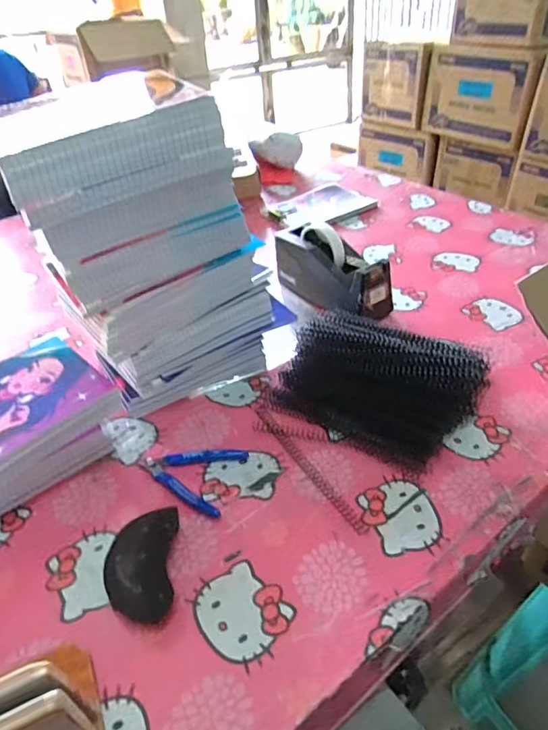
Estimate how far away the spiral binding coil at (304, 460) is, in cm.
54.9
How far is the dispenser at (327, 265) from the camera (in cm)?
76.6
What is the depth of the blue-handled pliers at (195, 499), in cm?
54.8
